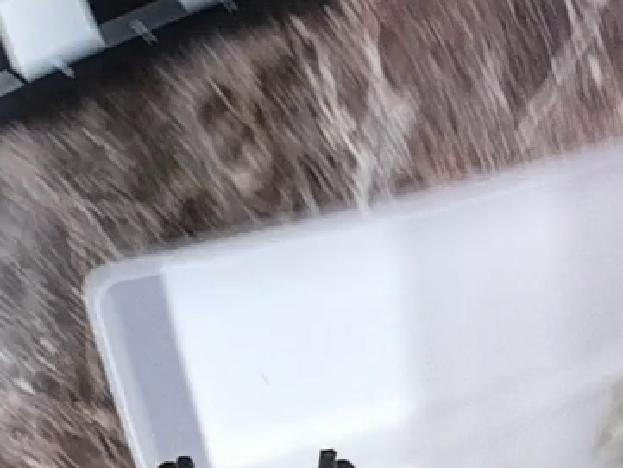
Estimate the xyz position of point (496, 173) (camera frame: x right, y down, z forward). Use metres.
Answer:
(0.081, -0.025, 0.250)

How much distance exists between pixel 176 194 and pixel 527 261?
0.512ft

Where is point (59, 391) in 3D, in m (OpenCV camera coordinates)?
(-0.100, 0.065, 0.218)

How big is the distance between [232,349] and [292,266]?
0.133 feet

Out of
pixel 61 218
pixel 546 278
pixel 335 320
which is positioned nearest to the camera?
pixel 61 218

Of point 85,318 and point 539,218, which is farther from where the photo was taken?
point 539,218

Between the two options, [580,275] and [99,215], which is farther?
[580,275]

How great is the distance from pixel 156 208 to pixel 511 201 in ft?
0.495

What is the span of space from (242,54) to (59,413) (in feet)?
0.532

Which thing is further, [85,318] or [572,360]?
[572,360]

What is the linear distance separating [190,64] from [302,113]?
47 mm

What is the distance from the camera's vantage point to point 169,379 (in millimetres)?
226

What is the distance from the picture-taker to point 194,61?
215 millimetres

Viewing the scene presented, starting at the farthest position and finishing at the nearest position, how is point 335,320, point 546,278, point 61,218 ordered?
point 546,278 > point 335,320 > point 61,218

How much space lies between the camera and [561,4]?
250mm

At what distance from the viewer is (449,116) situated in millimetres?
242

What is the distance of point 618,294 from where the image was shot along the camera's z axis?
27.3cm

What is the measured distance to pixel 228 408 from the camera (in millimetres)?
233

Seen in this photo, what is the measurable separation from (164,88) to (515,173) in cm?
15.4

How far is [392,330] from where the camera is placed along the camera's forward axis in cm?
24.5

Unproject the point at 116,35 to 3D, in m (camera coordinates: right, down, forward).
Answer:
(-0.068, -0.069, 0.192)

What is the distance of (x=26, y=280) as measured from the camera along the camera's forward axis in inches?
8.26

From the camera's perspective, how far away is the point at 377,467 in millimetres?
252
